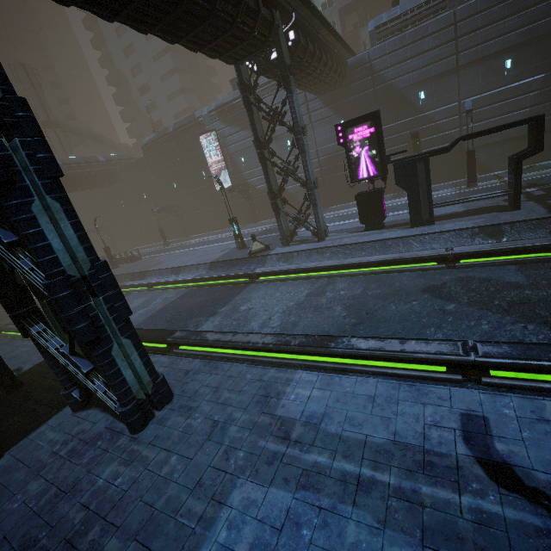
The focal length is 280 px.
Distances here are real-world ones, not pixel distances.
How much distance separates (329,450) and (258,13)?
50.3 feet

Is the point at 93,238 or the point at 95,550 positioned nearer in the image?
the point at 95,550

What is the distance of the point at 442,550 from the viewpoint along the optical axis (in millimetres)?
3080

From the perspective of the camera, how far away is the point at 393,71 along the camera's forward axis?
2256 cm

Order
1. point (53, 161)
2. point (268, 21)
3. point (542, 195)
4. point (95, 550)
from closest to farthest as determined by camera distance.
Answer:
point (95, 550), point (53, 161), point (268, 21), point (542, 195)

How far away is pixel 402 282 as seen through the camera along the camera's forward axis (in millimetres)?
11531

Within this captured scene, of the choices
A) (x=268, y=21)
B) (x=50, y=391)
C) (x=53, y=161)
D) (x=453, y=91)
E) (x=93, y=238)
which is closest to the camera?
(x=53, y=161)

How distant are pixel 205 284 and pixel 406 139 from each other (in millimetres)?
21191

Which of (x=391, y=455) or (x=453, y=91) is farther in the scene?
(x=453, y=91)

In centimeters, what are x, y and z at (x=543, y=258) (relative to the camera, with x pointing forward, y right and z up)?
(997, 970, 61)

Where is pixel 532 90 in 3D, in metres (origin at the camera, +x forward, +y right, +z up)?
(19.70, 18.38, 13.21)

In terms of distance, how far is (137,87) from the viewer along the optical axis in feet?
165

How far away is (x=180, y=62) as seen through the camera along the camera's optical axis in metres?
46.7

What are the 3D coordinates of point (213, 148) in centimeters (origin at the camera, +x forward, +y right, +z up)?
(3266, -730, 1505)

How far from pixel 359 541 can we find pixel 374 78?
2912cm

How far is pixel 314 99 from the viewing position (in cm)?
2608

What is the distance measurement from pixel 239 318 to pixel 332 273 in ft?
17.2

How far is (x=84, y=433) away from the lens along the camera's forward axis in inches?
257

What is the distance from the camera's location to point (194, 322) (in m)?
13.6

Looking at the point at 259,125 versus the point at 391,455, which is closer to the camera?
the point at 391,455

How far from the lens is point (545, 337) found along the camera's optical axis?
22.5 feet

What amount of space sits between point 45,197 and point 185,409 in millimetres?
5118

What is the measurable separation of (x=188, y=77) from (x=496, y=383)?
5949cm
